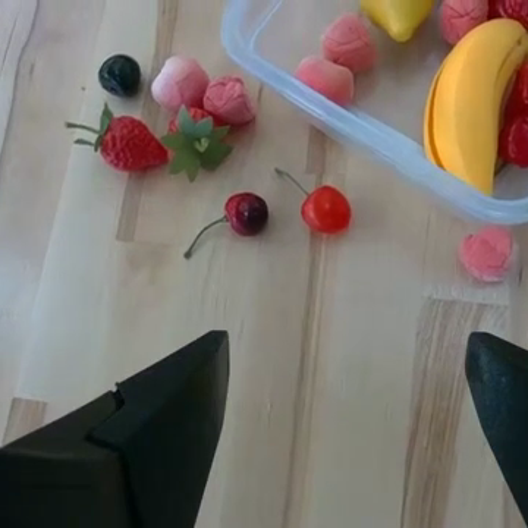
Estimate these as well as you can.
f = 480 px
Horizontal direction for moving the pink fruit located at (323, 75) to the banana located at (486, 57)? (left/right)
Answer in JSON.
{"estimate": "right"}

Quick check: is the stemmed cherry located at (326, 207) more than 9 cm away from the fingertips on the gripper, as the crow flies? Answer in JSON.
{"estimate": true}

For the stemmed cherry located at (326, 207) to reach the location of the small red strawberry located at (131, 148), what distances along the camera's left/right, up/down and forward/back are needed? I need it in centimeters. A rough figure will do. Use signs: + is right and down and forward. Answer in JSON.
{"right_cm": -11, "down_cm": -4, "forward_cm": 3}

With respect to the picture, does the small red strawberry located at (131, 148) head down or up to reach the banana? Answer in JSON.
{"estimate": "up"}

Does the gripper undershoot the banana with its fingertips when it advances 30 cm in its pointing direction? Answer in JSON.
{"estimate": false}

Moving the stemmed cherry toward the pink fruit located at (323, 75): up or down, as seen in the picture? Answer in JSON.
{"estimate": "up"}

